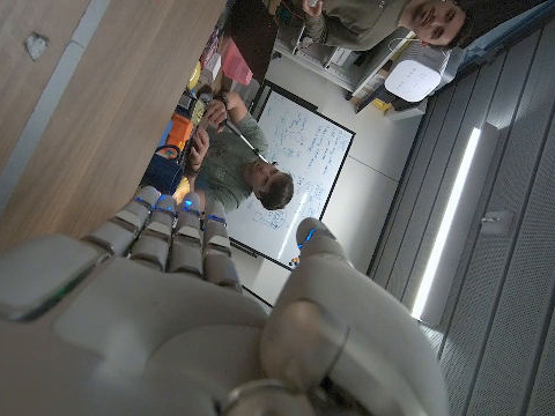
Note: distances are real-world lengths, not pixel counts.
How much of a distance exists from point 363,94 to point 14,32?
2.514m

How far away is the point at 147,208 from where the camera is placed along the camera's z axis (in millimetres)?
119

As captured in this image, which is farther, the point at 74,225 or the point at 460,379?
the point at 460,379

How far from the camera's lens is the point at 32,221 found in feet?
0.686

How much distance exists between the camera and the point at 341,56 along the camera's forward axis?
7.331ft

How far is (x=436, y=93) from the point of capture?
8.477 ft

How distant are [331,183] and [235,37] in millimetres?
1405

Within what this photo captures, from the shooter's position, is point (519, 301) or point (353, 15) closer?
point (353, 15)

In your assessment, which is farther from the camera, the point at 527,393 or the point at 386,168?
the point at 386,168

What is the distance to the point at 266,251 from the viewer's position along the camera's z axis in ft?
6.690

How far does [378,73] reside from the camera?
2.066 meters

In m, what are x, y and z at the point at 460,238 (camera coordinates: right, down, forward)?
(1.100, 0.178, 1.755)

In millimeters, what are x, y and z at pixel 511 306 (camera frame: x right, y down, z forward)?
(1098, 441, 1398)

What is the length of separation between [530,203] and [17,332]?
1.982 m

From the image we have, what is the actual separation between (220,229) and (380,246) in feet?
8.170

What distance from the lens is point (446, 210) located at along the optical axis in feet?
5.890

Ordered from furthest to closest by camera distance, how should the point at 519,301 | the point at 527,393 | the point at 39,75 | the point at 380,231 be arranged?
the point at 380,231 → the point at 519,301 → the point at 527,393 → the point at 39,75

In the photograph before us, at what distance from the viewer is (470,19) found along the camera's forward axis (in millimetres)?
1186

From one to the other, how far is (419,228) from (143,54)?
222.2 cm

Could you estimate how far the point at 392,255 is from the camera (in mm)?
2261

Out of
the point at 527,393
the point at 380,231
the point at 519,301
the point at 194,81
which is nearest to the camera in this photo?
the point at 194,81

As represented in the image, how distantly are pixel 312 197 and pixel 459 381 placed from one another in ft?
4.264

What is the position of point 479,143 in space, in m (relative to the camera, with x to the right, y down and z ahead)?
(1.225, -0.363, 1.806)
